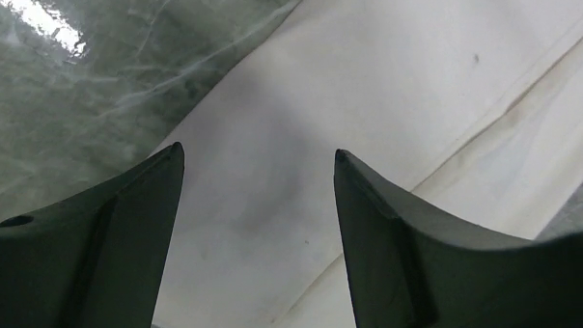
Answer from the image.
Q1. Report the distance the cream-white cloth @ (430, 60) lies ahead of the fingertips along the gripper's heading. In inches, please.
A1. About 2.7 in along the axis.

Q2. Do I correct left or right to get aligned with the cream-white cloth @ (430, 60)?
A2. It's right for the cream-white cloth @ (430, 60).

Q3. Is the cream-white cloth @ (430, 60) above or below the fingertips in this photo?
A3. In the photo, the cream-white cloth @ (430, 60) is above the fingertips.

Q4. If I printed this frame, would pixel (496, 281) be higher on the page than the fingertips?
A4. No.

